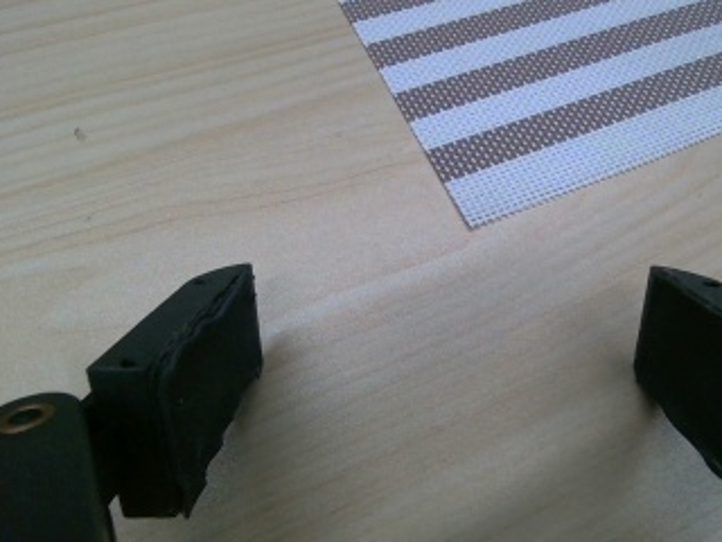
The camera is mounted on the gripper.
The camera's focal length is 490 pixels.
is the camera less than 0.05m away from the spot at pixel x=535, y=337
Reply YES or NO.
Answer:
NO
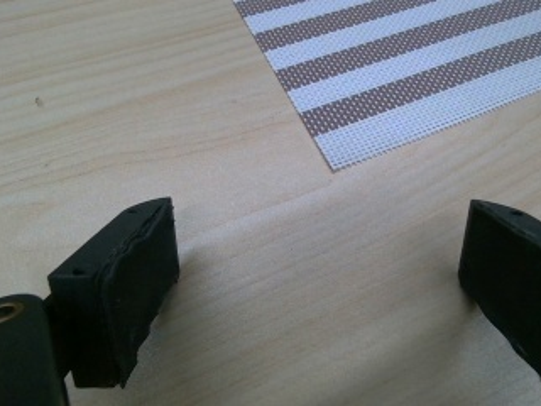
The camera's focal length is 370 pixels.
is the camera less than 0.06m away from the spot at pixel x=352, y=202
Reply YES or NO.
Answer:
NO
